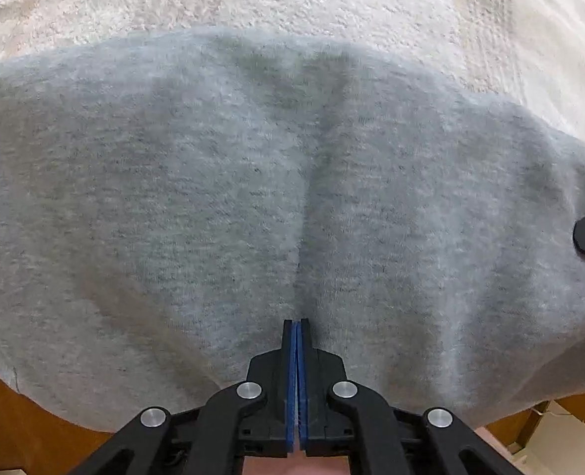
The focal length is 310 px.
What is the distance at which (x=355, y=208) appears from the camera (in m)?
0.118

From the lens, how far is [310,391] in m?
0.080

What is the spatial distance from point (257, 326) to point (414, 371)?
7.5 centimetres

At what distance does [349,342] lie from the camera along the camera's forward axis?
4.80 inches

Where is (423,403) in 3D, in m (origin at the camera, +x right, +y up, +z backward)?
(0.066, -0.082, -0.126)

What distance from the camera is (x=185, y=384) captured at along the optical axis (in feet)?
0.417

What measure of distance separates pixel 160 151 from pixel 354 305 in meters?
0.099

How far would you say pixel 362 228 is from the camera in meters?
0.118

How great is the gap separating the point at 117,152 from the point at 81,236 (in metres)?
0.040

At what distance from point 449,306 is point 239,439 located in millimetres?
103

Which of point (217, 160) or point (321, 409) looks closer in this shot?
point (321, 409)

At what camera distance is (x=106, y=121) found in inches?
4.02

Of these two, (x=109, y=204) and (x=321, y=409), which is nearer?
(x=321, y=409)

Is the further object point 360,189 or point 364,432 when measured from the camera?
point 360,189

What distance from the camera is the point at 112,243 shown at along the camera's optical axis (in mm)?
111

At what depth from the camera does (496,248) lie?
12.2cm

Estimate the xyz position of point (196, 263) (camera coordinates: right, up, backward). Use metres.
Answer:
(-0.038, -0.010, -0.117)

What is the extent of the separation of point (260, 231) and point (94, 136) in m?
0.083

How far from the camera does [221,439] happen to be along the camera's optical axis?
0.059 meters

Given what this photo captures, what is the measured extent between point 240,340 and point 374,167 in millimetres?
90

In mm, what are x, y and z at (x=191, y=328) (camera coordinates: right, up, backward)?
(-42, -37, -118)
